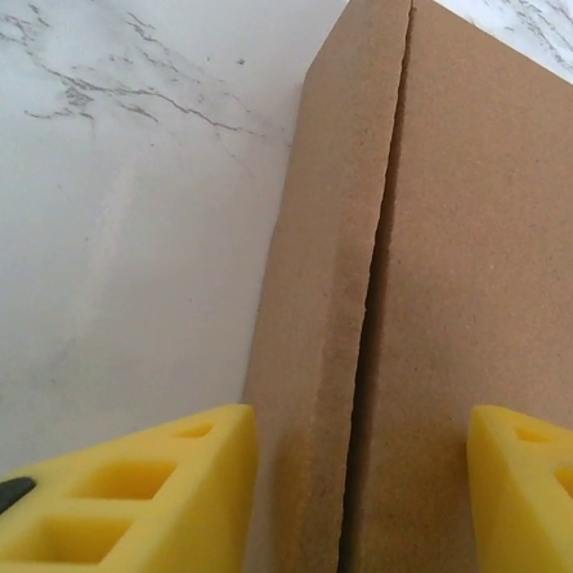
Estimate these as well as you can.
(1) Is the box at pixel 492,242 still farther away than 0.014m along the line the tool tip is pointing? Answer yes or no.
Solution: yes
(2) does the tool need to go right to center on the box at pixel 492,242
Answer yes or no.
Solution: yes
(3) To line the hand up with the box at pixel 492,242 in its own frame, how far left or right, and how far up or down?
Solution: right: 0.028m, then up: 0.024m
